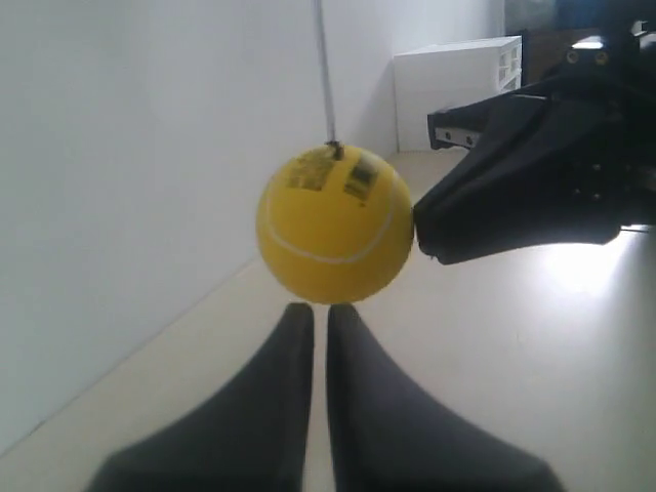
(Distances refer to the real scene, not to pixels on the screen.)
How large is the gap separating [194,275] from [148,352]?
11.4cm

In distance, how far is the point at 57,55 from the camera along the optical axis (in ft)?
1.527

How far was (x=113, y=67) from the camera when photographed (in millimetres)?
515

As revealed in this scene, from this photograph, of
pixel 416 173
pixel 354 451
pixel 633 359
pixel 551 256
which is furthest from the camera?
pixel 416 173

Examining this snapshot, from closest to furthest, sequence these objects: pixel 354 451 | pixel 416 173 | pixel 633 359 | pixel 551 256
pixel 354 451
pixel 633 359
pixel 551 256
pixel 416 173

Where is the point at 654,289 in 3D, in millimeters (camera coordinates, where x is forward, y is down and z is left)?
(553, 72, -356)

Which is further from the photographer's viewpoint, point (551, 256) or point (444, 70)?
point (444, 70)

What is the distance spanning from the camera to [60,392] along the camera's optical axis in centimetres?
52.1

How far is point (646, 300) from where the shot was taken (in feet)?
1.763

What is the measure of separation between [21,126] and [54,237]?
10.7 cm

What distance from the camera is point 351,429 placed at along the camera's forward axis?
0.066 m

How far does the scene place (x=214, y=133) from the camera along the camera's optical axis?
65.8cm

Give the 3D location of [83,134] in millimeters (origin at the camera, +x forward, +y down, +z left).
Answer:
(498, -87, 237)

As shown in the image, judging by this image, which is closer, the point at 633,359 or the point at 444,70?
the point at 633,359

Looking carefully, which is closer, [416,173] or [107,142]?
[107,142]

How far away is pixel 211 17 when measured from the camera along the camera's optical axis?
623mm

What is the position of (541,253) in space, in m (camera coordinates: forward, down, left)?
(0.664, 0.040, -0.282)

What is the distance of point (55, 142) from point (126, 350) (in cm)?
24.9

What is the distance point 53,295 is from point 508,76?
100.5 cm

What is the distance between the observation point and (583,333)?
1.652 ft

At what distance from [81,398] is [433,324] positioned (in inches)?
15.06

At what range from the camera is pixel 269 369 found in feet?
0.275

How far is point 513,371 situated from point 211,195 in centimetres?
41.9
